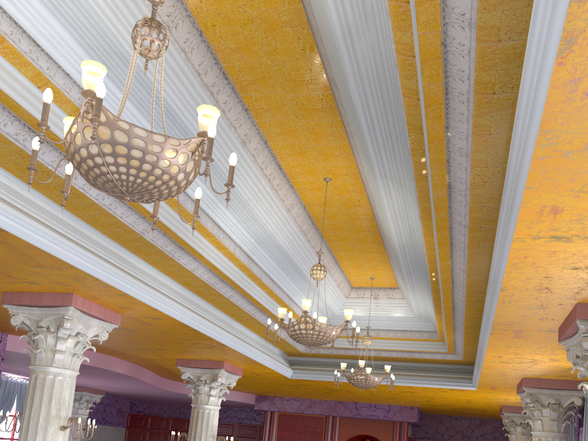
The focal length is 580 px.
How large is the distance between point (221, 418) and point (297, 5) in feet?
57.3

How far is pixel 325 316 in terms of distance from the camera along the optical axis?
1187cm

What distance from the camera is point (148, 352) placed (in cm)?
1093

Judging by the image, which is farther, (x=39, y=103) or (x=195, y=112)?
(x=195, y=112)

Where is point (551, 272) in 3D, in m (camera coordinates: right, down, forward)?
(2.04, 0.41, 4.70)

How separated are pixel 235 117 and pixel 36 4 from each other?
219 cm

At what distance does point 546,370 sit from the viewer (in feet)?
28.7

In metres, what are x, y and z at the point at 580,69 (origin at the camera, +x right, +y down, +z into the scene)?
(1.12, -0.57, 2.53)

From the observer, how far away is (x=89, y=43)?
4.67 metres

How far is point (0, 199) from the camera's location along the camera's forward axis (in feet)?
16.0

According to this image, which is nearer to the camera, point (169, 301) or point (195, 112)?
point (195, 112)

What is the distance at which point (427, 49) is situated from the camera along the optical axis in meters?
3.54

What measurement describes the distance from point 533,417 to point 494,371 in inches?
51.3

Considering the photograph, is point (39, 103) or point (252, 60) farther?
point (252, 60)

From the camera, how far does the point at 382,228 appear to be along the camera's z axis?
8.08 meters

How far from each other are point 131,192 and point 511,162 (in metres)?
2.06

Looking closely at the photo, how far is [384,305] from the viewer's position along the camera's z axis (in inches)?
450

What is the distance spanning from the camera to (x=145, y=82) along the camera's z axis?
507 cm

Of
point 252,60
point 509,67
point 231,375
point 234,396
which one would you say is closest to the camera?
point 509,67

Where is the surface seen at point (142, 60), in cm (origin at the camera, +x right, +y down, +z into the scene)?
(-117, -119, 490)

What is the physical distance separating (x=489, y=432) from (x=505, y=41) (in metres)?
16.8

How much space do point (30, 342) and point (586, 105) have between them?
6.66 meters

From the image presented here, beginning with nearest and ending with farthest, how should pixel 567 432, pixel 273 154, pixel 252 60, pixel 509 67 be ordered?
1. pixel 509 67
2. pixel 252 60
3. pixel 273 154
4. pixel 567 432
